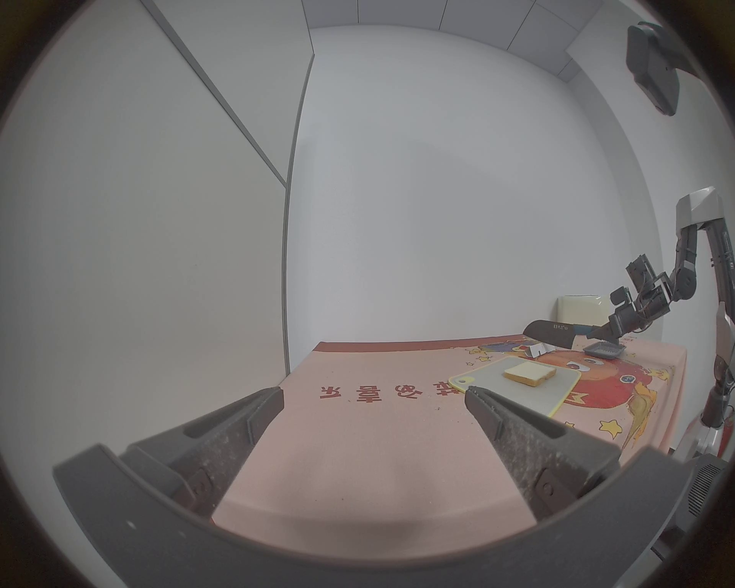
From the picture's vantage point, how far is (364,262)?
69.7cm

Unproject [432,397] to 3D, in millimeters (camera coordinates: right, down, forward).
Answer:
(107, 174, 305)

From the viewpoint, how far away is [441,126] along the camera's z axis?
70.4 centimetres

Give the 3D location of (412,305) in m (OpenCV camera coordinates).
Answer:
(0.154, 0.040, 0.700)

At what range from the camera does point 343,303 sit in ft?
2.283

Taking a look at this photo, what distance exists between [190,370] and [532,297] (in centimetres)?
104.6

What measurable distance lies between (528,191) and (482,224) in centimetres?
35.7

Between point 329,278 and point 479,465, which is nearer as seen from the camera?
point 479,465

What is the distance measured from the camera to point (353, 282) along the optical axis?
697 millimetres

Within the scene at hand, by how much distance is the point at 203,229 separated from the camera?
0.178 m

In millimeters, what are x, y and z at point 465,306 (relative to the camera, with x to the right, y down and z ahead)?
(361, 45, 703)

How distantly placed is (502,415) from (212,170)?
12.87 inches

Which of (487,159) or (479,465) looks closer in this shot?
(479,465)

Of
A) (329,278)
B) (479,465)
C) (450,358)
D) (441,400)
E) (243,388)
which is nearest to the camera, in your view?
(479,465)

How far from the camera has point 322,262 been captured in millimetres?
695

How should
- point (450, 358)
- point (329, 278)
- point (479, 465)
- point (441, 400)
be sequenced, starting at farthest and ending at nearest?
point (329, 278) > point (450, 358) > point (441, 400) > point (479, 465)

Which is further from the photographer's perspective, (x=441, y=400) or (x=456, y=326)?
(x=456, y=326)

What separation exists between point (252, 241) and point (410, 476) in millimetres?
364

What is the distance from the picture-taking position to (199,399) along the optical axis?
16.1 centimetres

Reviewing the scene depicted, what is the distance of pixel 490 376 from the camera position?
14.06 inches

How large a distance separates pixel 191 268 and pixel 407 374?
1.352 ft

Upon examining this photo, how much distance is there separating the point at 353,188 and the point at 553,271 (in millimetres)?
953

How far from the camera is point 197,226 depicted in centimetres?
16.8
